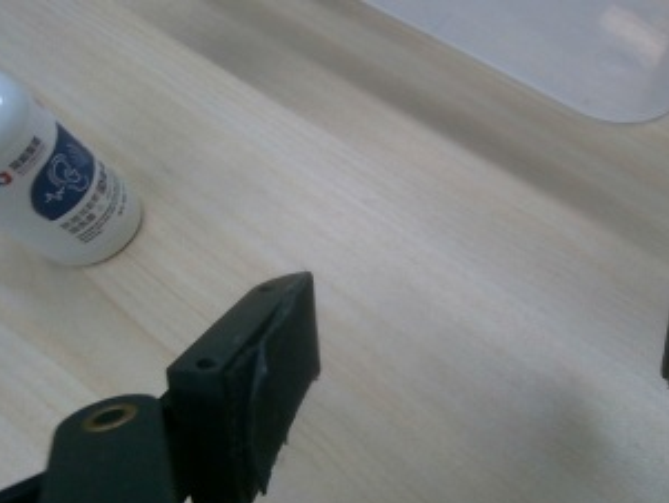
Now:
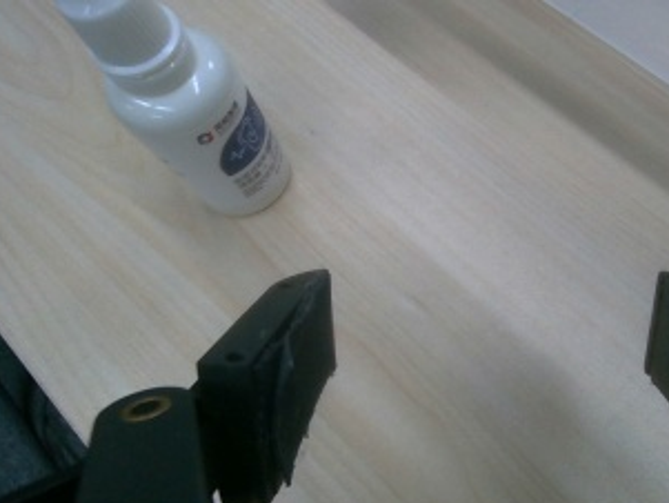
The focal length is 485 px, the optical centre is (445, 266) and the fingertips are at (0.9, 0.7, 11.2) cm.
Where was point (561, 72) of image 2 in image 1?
[423, 85]
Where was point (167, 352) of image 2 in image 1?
out of view
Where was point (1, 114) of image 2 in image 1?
out of view
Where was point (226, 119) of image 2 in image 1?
[26, 157]
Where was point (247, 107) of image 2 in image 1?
[59, 144]
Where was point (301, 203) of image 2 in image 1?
[155, 245]
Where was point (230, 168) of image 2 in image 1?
[48, 211]
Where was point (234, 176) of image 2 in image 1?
[59, 221]
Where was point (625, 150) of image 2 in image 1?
[492, 153]
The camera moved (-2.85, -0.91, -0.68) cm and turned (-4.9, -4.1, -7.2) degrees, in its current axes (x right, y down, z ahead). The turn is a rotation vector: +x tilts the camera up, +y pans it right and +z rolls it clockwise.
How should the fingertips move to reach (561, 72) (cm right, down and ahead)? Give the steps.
Same point in image 1: (423, 85)
Lens distortion: small
Corrected for the turn = (423, 85) rotated by (4.9, 4.1, 7.2) degrees = (484, 37)
Disparity in x = 484 − 561 = -77 px
Pixels from centre = 484 − 445 = 39 px
Depth = (focal length × move right − pixels from centre × move ahead) / disparity = (485 × (-2.85) − 39 × (-0.68)) / (-77) = (-1382.25 − (-26.52)) / (-77) = -1355.73 / (-77) = 17.6 cm
Right of the camera = (x − centre x) × depth / focal length = (561 − 445) × 17.6 / 485 = 4.2 cm
Down from the camera = (y − centre y) × depth / focal length = (72 − 266) × 17.6 / 485 = -7.0 cm
From the fingertips = (right, down, depth) − fingertips = (4.2, -7.0, 17.6) − (0.9, 0.7, 11.2) = (3.3, -7.7, 6.4) cm
Between the fingers? no
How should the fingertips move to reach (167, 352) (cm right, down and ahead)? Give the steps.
Same point in image 1: out of view, so can't triangulate
Depth ≈ 14.3 cm
Right of the camera = (x − centre x) × depth / focal length = (167 − 445) × 14.3 / 485 = -8.2 cm
Down from the camera = (y − centre y) × depth / focal length = (352 − 266) × 14.3 / 485 = 2.5 cm
From the fingertips = (right, down, depth) − fingertips = (-8.2, 2.5, 14.3) − (0.9, 0.7, 11.2) = (-9.1, 1.8, 3.1) cm
Between the fingers? no
